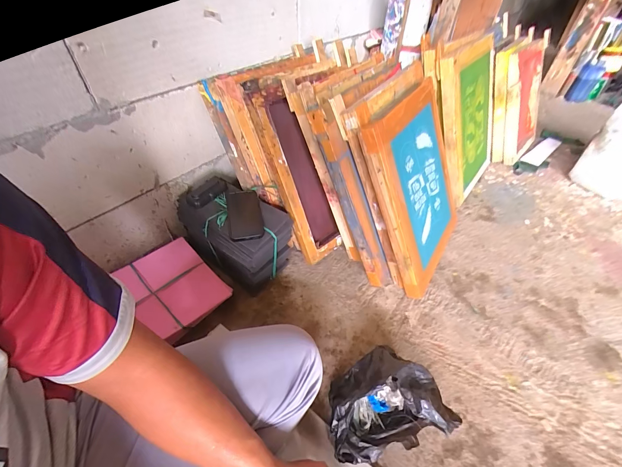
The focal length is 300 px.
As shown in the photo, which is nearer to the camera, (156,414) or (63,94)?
(156,414)

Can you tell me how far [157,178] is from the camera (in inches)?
28.34

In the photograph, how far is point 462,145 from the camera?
0.91m

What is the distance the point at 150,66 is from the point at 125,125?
13.2 cm

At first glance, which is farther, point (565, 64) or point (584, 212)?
point (565, 64)

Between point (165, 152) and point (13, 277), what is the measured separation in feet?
1.79

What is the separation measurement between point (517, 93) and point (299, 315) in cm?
109.0

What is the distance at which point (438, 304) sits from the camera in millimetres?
768

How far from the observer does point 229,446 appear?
38.0cm

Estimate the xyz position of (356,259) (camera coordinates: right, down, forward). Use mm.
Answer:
(129, 74, 851)

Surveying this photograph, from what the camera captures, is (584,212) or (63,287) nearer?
(63,287)

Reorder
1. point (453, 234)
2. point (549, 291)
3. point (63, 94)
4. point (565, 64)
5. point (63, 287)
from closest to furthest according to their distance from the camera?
point (63, 287), point (63, 94), point (549, 291), point (453, 234), point (565, 64)

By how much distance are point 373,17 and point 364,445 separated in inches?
56.97

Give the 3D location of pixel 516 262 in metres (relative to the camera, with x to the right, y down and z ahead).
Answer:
(0.590, 0.084, 0.852)

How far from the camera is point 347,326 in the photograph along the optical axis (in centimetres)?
72.3

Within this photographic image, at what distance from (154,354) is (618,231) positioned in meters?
1.30

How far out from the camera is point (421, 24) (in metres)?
0.95

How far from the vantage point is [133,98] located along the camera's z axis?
611 millimetres

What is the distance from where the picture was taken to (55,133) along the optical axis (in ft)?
1.76

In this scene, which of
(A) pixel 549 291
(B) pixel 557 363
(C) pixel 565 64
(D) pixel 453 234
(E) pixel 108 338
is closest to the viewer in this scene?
(E) pixel 108 338

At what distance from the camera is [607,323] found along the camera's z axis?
2.355 ft

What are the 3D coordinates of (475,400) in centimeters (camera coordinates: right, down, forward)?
(33.6, 34.0, 60.5)

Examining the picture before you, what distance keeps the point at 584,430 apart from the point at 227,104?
0.99 meters
